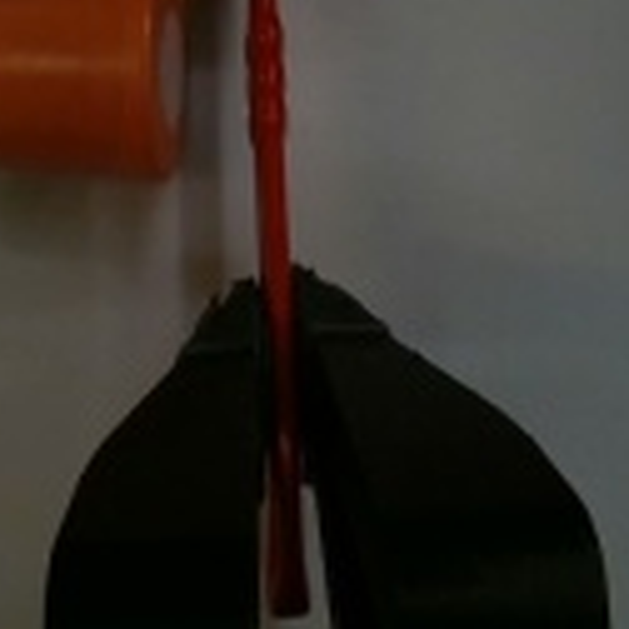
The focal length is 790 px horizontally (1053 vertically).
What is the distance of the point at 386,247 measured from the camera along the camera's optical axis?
176 mm

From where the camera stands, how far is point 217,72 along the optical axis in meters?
0.173

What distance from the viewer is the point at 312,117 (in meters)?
0.176

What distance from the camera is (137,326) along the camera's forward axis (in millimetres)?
172

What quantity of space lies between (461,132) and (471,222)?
1.5 centimetres

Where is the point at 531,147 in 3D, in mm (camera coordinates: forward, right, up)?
(178, 48, 28)

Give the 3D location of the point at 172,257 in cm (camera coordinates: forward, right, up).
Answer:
(17.3, -3.2, 1.0)

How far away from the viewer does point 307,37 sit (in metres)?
0.176

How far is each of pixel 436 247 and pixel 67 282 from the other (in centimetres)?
8.3

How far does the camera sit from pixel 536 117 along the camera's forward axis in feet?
0.584

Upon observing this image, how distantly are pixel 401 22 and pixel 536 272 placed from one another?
5.1cm

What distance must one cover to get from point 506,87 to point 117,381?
100mm

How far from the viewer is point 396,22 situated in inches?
6.97

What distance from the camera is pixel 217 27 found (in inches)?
6.81

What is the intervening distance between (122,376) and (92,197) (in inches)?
1.22

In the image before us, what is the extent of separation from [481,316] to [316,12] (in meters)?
0.063

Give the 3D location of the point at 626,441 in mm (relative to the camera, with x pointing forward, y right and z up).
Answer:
(178, 67, -20)

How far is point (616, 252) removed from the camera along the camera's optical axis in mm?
179
